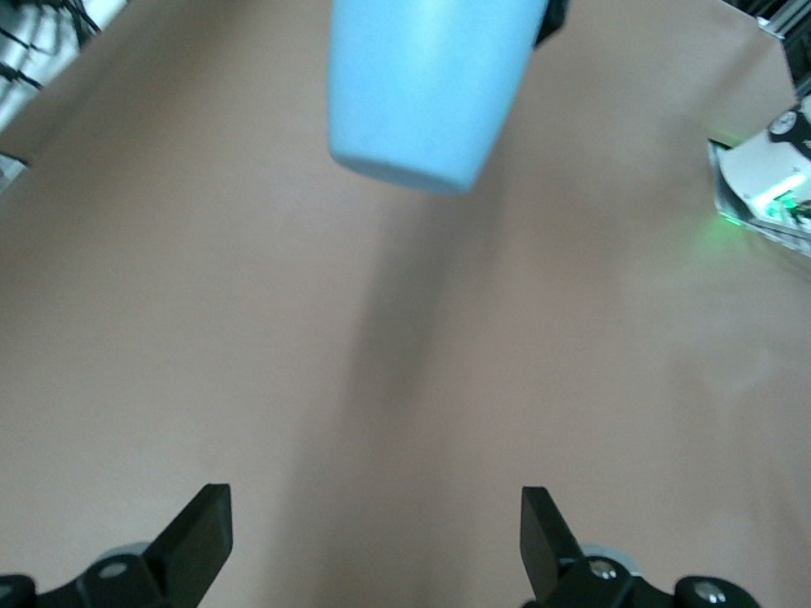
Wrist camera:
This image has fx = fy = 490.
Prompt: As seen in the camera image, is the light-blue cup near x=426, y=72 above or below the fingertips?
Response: above

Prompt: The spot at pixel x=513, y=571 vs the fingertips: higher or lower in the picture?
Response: lower

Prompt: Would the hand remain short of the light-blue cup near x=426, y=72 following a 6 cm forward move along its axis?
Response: no

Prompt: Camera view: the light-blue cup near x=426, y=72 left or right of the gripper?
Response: right

